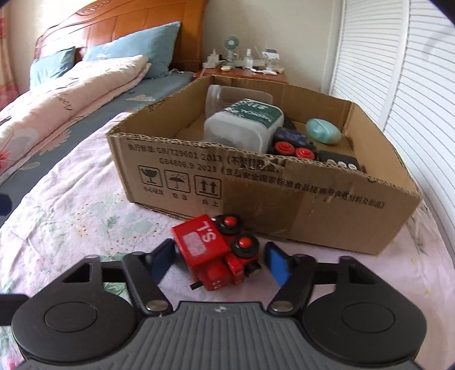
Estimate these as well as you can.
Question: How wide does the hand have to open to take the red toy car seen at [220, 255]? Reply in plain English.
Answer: I'd put it at 0.045m.

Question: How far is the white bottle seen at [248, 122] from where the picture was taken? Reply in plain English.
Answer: That's 0.195m.

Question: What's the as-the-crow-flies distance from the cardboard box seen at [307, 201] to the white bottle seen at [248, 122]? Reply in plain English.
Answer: ~0.100m

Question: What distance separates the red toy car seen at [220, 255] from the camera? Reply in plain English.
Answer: About 0.122m.

